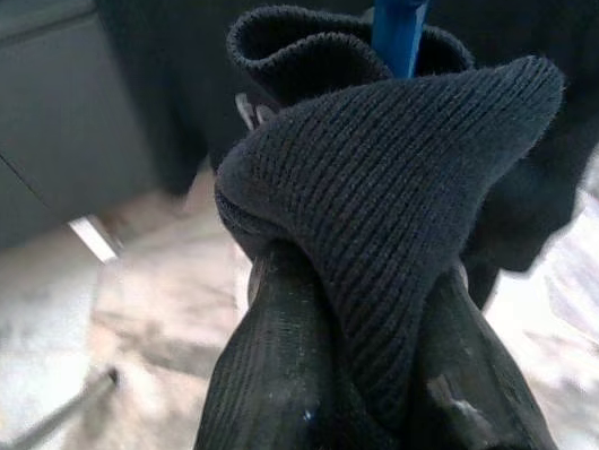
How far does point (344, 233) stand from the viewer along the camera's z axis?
0.059 meters

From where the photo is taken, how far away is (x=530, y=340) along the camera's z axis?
0.776m

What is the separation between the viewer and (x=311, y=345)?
0.182 ft

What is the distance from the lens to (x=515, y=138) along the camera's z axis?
2.54 inches

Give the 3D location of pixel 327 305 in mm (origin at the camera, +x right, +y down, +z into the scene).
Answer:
(4, 11, 63)

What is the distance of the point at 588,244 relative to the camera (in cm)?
87.1

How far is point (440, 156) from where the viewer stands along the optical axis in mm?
60

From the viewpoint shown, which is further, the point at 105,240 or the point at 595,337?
the point at 105,240

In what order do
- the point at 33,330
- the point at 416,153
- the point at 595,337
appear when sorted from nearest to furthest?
the point at 416,153 → the point at 595,337 → the point at 33,330

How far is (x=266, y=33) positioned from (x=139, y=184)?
2.566 feet

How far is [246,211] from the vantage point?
0.083 m

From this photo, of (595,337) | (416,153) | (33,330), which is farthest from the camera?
(33,330)

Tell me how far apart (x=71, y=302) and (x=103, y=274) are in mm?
81

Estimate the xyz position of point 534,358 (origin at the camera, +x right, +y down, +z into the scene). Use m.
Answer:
(0.401, 0.229, 0.756)

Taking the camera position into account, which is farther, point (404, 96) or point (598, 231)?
point (598, 231)

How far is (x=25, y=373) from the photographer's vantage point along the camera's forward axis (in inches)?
34.10

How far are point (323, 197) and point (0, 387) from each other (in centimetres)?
101.8

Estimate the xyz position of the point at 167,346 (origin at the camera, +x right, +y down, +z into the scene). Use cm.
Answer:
(-24.5, 22.7, 86.0)

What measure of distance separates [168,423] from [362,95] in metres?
0.830

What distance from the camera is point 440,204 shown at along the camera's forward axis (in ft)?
0.198

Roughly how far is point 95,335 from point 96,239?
190 mm

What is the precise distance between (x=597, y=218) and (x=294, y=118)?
3.400ft
